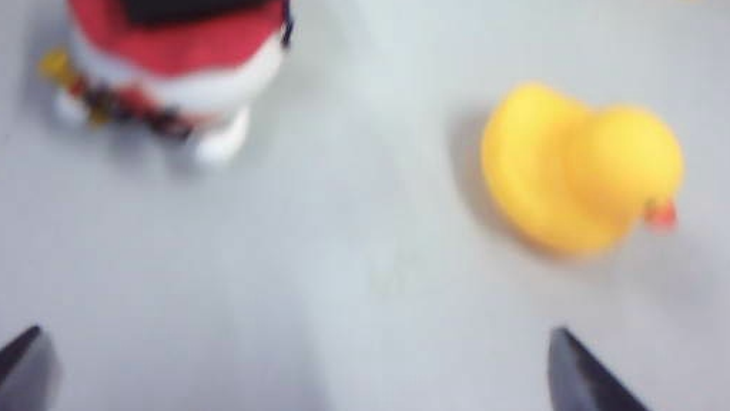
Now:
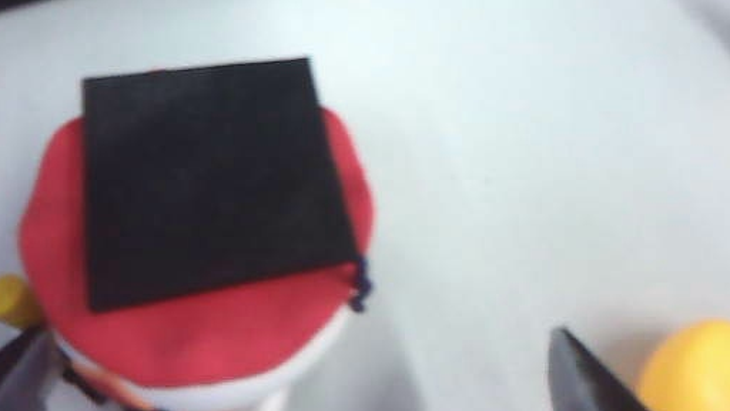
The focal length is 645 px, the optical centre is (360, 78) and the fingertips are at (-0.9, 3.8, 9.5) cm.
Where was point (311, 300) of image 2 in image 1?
[258, 28]
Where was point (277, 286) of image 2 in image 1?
[237, 20]
